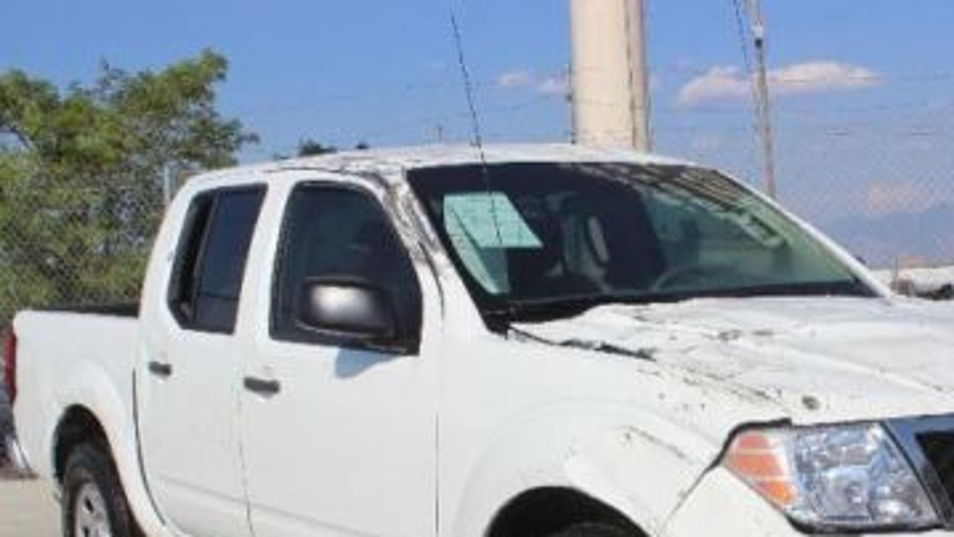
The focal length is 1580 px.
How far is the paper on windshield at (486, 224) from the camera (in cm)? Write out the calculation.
Edge pixels: (444, 227), (531, 227)
Real span ~ 26.0 cm
Span in the image = 531 - 444 = 87 px
Depth = focal length * real span / span in the image = 1580 * 26.0 / 87 = 472.2 cm
